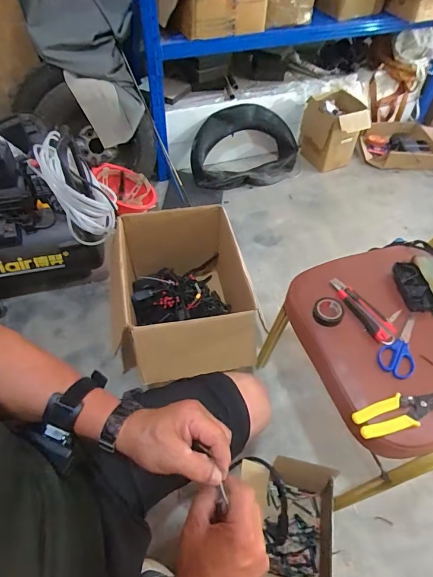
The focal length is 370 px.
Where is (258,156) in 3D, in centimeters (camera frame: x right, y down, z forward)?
(20.4, -63.7, 176.8)

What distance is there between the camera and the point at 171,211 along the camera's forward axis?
1.082 meters

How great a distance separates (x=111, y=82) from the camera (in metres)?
1.310

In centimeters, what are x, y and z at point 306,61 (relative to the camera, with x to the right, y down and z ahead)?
(41.4, -104.7, 169.3)

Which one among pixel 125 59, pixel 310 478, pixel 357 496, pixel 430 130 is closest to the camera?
pixel 357 496

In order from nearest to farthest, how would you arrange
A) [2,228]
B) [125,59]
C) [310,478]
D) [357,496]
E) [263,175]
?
[357,496] < [310,478] < [2,228] < [125,59] < [263,175]

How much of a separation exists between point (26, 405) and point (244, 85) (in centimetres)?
157.3

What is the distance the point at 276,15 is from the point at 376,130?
79.1 centimetres

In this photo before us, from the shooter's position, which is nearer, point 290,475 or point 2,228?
point 290,475

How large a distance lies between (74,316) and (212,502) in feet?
3.079

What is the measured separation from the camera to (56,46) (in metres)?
1.246

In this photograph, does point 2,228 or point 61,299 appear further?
point 61,299

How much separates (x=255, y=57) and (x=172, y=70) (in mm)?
369

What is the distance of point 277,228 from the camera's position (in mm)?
1470

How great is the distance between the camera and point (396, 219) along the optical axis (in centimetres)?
153.9

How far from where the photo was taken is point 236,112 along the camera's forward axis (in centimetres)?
154.7

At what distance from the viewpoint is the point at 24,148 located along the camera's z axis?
4.217 feet

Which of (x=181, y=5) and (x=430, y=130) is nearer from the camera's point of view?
(x=181, y=5)

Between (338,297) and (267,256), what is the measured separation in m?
0.675

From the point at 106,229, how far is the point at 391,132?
5.012ft

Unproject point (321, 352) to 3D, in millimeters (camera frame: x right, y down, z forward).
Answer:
(185, 113, 652)

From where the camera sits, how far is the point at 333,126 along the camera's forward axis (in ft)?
5.072

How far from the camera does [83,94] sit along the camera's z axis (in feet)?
4.156
